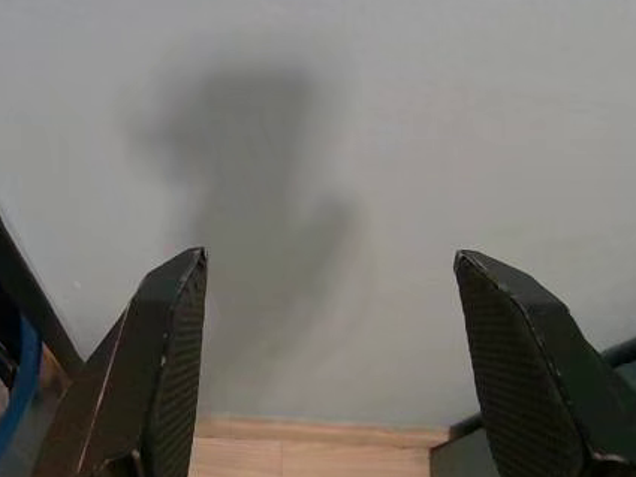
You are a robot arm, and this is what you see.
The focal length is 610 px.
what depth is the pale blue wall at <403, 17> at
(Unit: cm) ~19.5 centimetres
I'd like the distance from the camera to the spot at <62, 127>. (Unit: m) ~0.232 metres
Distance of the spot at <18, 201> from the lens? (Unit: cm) ~28.4 centimetres
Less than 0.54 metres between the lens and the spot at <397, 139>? yes
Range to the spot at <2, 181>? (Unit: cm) ~26.9 centimetres
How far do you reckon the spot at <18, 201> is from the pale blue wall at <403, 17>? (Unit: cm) ~20.1 centimetres
